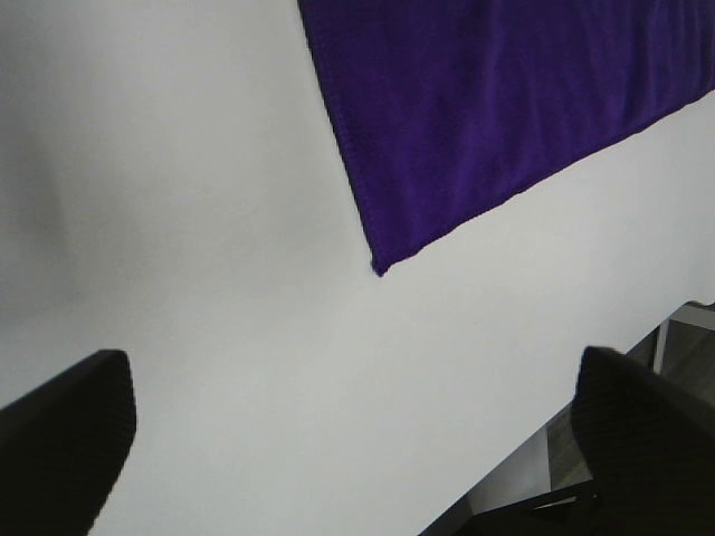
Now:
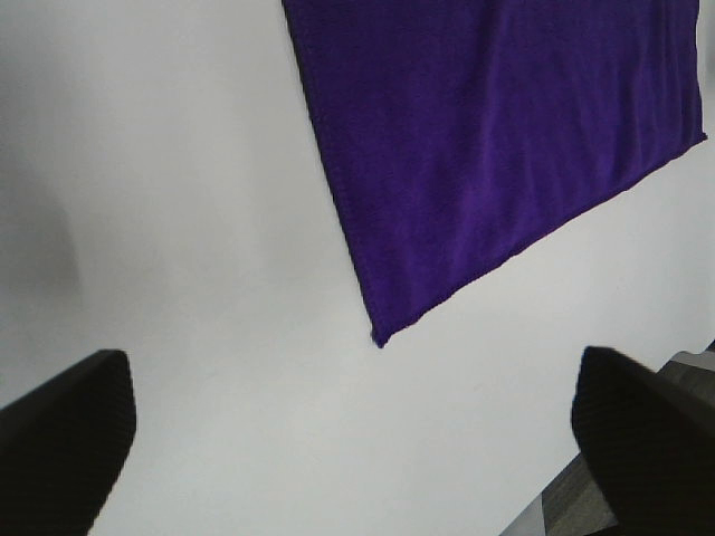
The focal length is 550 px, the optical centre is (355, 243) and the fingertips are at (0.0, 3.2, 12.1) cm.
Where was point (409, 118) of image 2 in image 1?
[409, 49]
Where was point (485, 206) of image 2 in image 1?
[488, 142]
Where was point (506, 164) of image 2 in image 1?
[510, 100]
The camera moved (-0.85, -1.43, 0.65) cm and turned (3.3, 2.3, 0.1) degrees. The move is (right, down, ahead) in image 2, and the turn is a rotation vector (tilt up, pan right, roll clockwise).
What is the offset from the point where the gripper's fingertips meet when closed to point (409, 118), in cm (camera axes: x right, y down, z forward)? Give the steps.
Same point in image 1: (409, 49)
Lens distortion: small
With the camera's turn undone = (409, 49) rotated by (-3.3, -2.3, -0.1) degrees = (386, 84)
Shift in y = 84 - 118 = -34 px
Pixels from centre = 84 - 243 = -159 px
Depth = (focal length × move down - pixels from centre × move ahead) / shift = (550 × (-1.43) - (-159) × 0.65) / (-34) = (-786.5 - (-103.35)) / (-34) = -683.15 / (-34) = 20.1 cm
Right of the camera = (x - centre x) × depth / focal length = (409 - 355) × 20.1 / 550 = 2.0 cm
Down from the camera = (y - centre y) × depth / focal length = (118 - 243) × 20.1 / 550 = -4.6 cm
Offset = (right, down, depth) - fingertips = (2.0, -4.6, 20.1) - (0.0, 3.2, 12.1) = (2.0, -7.8, 8.0) cm
Between the fingers? no
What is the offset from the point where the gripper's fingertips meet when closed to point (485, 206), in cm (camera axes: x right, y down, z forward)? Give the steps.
Same point in image 1: (488, 142)
Lens distortion: small
With the camera's turn undone = (488, 142) rotated by (-3.3, -2.3, -0.1) degrees = (464, 175)
Shift in y = 175 - 206 = -31 px
Pixels from centre = 175 - 243 = -68 px
Depth = (focal length × move down - pixels from centre × move ahead) / shift = (550 × (-1.43) - (-68) × 0.65) / (-31) = (-786.5 - (-44.2)) / (-31) = -742.3 / (-31) = 23.9 cm
Right of the camera = (x - centre x) × depth / focal length = (485 - 355) × 23.9 / 550 = 5.6 cm
Down from the camera = (y - centre y) × depth / focal length = (206 - 243) × 23.9 / 550 = -1.6 cm
Offset = (right, down, depth) - fingertips = (5.6, -1.6, 23.9) - (0.0, 3.2, 12.1) = (5.6, -4.8, 11.8) cm
Between the fingers? no
